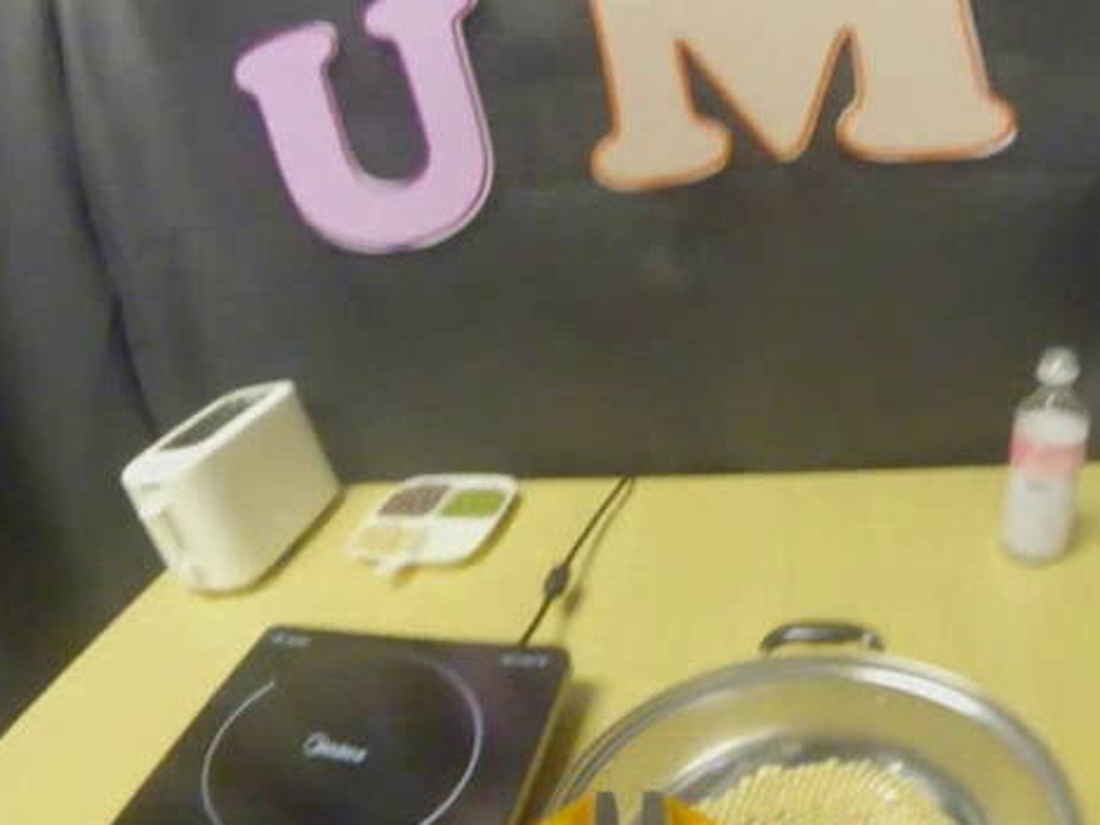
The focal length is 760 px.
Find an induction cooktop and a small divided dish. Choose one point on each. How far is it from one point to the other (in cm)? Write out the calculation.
Induction cooktop: pixel (323, 802), depth ≈ 36.5 cm
Small divided dish: pixel (439, 517), depth ≈ 73.5 cm
Difference across the image ≈ 16.6 cm
Depth difference = 73.5 - 36.5 = 37.0 cm
Distance = √(difference across the image² + depth difference²) = √(16.6² + 37.0²) = 40.6 cm
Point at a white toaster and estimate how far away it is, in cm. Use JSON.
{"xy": [232, 484], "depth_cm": 64.1}
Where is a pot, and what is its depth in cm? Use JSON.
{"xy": [837, 802], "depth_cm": 38.6}
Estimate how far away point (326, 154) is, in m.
0.600
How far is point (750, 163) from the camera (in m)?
0.580
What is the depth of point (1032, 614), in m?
0.506
